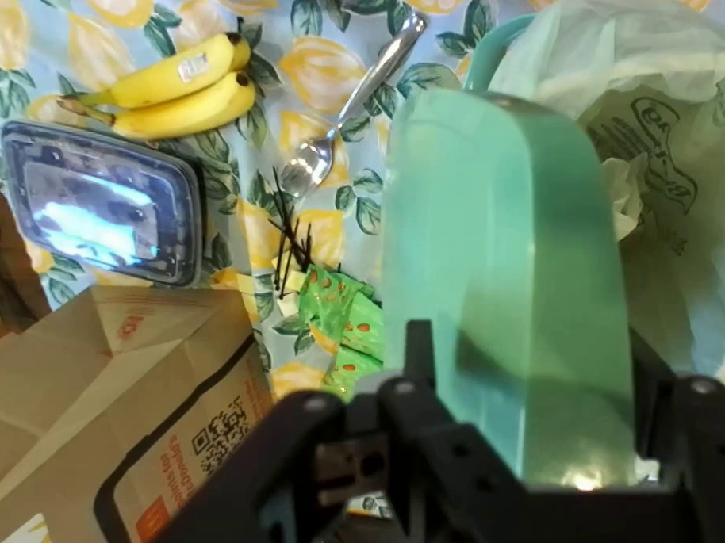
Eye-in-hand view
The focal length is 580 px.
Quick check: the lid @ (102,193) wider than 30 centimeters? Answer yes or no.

no

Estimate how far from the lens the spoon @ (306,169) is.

56.1 centimeters

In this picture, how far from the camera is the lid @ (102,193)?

57.8 centimeters

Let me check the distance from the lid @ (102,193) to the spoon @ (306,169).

20.7 centimeters

